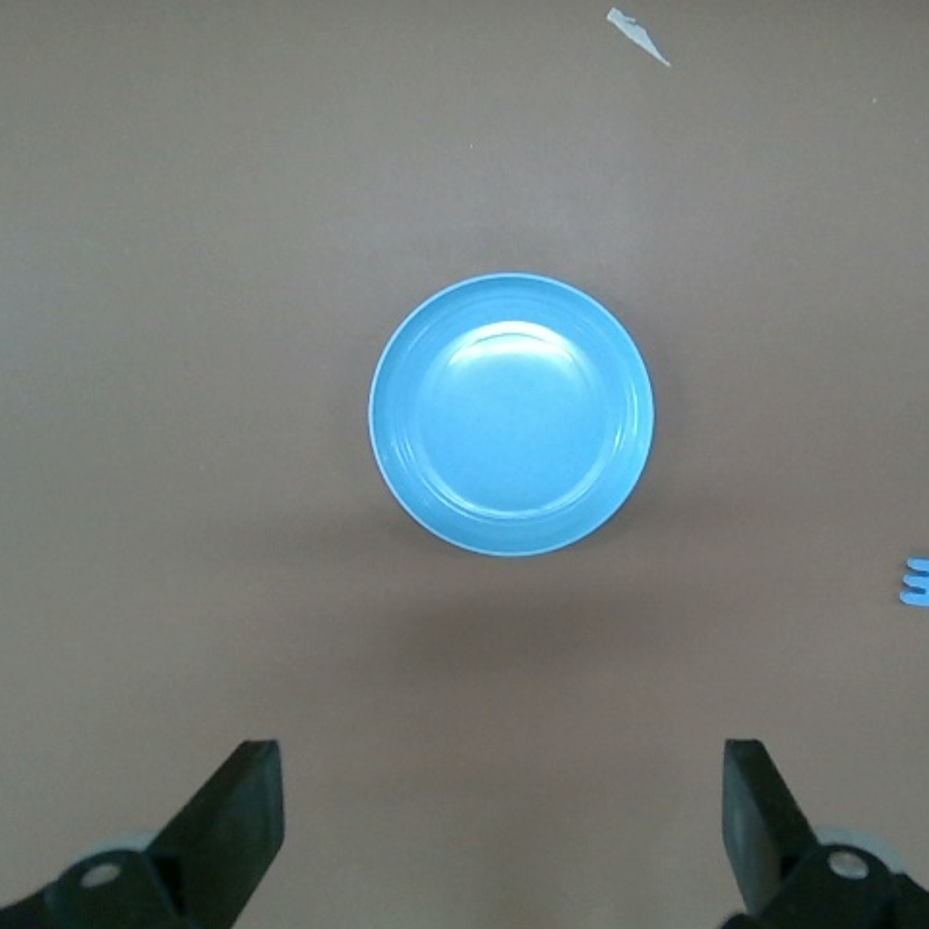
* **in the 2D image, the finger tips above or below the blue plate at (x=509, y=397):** below
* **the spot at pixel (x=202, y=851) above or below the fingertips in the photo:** below
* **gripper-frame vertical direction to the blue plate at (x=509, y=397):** up
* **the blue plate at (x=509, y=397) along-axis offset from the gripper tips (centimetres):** 38
